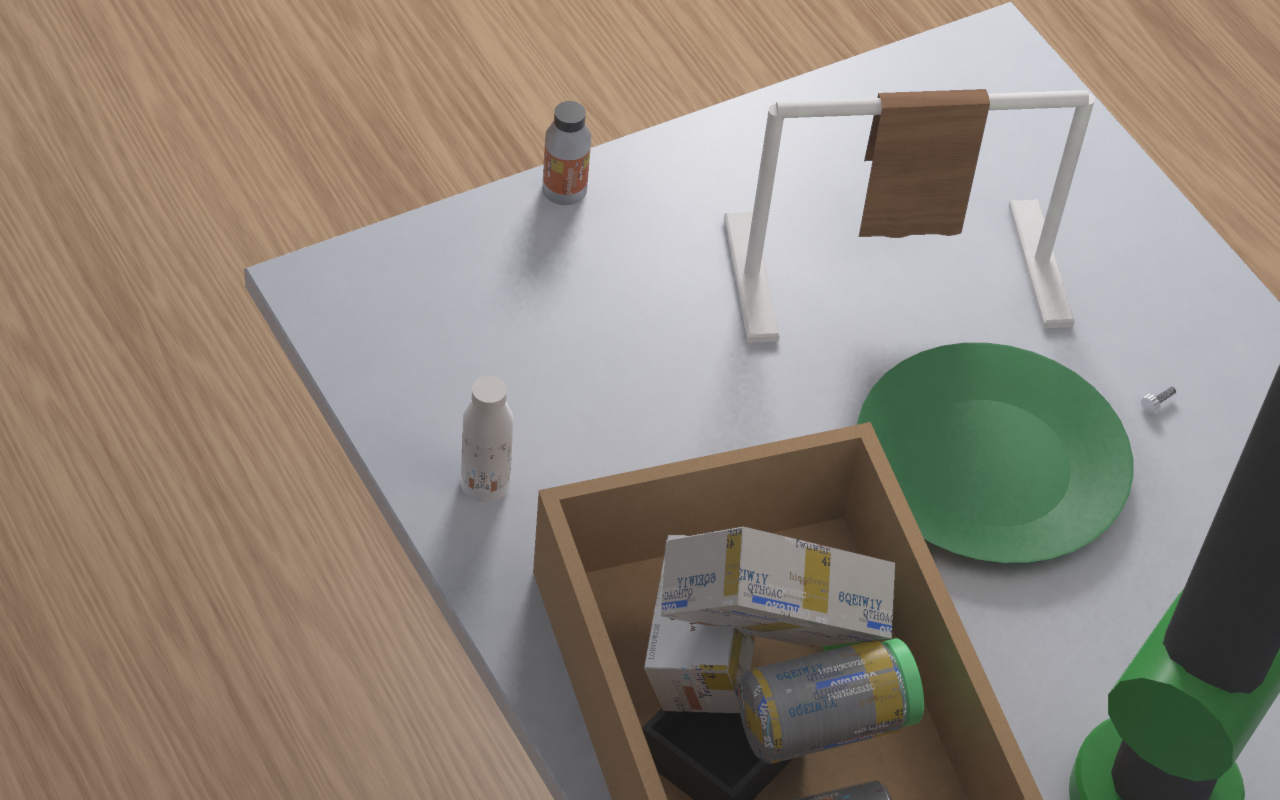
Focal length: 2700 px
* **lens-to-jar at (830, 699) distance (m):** 2.14
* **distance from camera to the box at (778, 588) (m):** 2.11
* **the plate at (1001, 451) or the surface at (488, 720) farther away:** surface at (488, 720)
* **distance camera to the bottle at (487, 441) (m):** 2.34
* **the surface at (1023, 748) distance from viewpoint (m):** 2.29
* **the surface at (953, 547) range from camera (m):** 2.39
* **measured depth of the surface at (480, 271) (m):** 2.58
